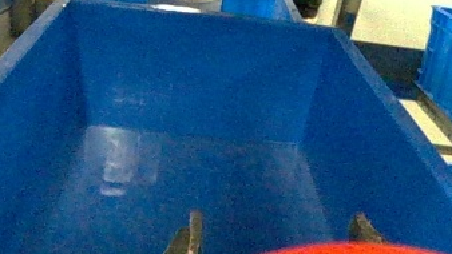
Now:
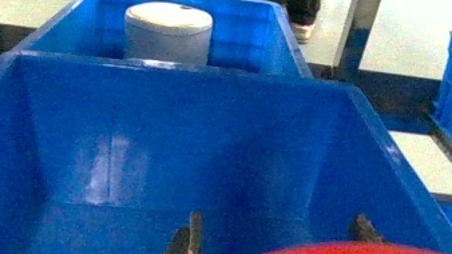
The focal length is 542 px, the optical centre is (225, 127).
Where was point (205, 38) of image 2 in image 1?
[216, 7]
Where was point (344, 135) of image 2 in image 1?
[330, 66]
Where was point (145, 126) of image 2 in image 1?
[169, 61]
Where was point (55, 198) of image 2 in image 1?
[95, 121]
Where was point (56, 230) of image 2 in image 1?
[96, 145]
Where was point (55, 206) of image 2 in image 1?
[94, 128]
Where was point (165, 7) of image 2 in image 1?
out of view
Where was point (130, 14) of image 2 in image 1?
out of view
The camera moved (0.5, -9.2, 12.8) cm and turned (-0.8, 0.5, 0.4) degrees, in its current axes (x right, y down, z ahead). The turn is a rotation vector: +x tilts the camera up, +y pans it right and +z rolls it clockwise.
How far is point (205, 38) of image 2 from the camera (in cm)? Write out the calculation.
Same point in image 1: (216, 7)
Lens distortion: small
With the camera's turn undone = (216, 7) rotated by (0.8, -0.5, -0.4) degrees = (210, -1)
Disparity in y = -1 - 38 = -39 px
Pixels from centre = -1 - 127 = -128 px
Depth = (focal length * move down - pixels from centre * move ahead) / disparity = (542 * (-9.2) - (-128) * 12.8) / (-39) = (-4986.4 - (-1638.4)) / (-39) = -3348 / (-39) = 85.8 cm
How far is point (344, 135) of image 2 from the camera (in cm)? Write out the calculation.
Same point in image 1: (330, 66)
Lens distortion: small
With the camera's turn undone = (330, 66) rotated by (0.8, -0.5, -0.4) degrees = (325, 58)
Disparity in y = 58 - 135 = -77 px
Pixels from centre = 58 - 127 = -69 px
Depth = (focal length * move down - pixels from centre * move ahead) / disparity = (542 * (-9.2) - (-69) * 12.8) / (-77) = (-4986.4 - (-883.2)) / (-77) = -4103.2 / (-77) = 53.3 cm
